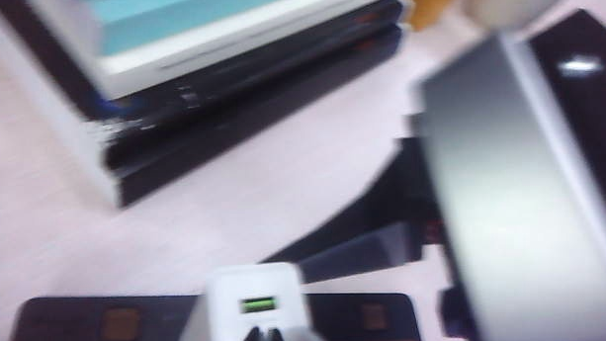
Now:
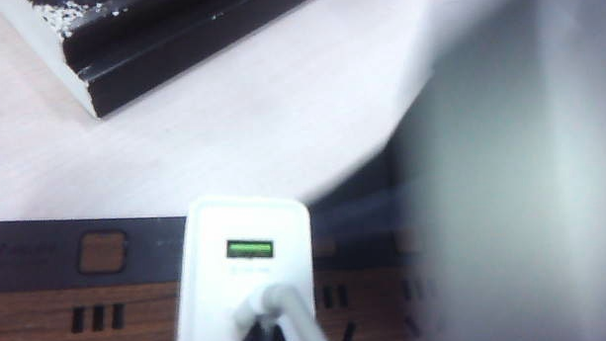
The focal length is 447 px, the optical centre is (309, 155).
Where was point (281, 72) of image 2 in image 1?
[273, 170]
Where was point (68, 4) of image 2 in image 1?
[107, 122]
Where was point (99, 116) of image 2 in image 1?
[119, 207]
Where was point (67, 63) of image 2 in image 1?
[101, 166]
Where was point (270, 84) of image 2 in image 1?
[264, 180]
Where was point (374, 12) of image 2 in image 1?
[352, 120]
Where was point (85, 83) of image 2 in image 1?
[114, 180]
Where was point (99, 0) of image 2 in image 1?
[132, 118]
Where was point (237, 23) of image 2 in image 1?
[239, 130]
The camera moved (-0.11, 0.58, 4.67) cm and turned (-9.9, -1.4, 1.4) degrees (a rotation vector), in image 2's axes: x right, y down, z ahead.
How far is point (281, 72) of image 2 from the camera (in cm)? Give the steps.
In image 1: (273, 170)
Lens distortion: small
Corrected for the turn = (273, 170) rotated by (9.9, 1.4, -1.4) degrees = (283, 93)
Parallax in y = 93 - 72 = 21 px
Pixels from centre = 93 - 155 = -62 px
Depth = (focal length * move down - pixels from centre * move ahead) / parallax = (447 * 0.58 - (-62) * 4.67) / 21 = (259.26 - (-289.54)) / 21 = 548.8 / 21 = 26.1 cm
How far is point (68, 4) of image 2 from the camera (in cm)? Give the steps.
In image 1: (107, 122)
Lens distortion: small
Corrected for the turn = (107, 122) rotated by (9.9, 1.4, -1.4) degrees = (113, 48)
Parallax in x = 113 - 68 = 45 px
Pixels from centre = 113 - 309 = -196 px
Depth = (focal length * move right - pixels from centre * move ahead) / parallax = (447 * (-0.11) - (-196) * 4.67) / 45 = (-49.17 - (-915.32)) / 45 = 866.15 / 45 = 19.2 cm
